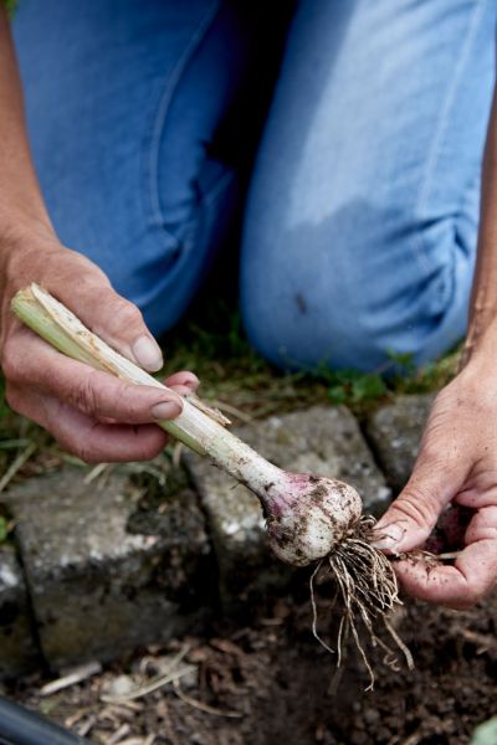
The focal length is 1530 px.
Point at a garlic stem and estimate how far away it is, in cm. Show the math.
Pixel: (201, 431)
Edges: (18, 294), (338, 538)
Size in pixels = √((338 - 18)² + (538 - 294)²) = 402 px
Physical size ≈ 20.8 cm
Distance = focal length · physical size / size in pixels = 1530 · 20.8 / 402 = 79.2 cm
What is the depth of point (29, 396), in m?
0.832
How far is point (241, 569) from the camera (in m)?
0.941
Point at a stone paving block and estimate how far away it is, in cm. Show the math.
Pixel: (292, 453)
Edges: (218, 553), (352, 416)
Size in pixels = √((352 - 218)² + (553 - 416)²) = 192 px
Physical size ≈ 12.0 cm
Distance = focal length · physical size / size in pixels = 1530 · 12.0 / 192 = 95.6 cm
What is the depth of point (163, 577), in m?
0.932
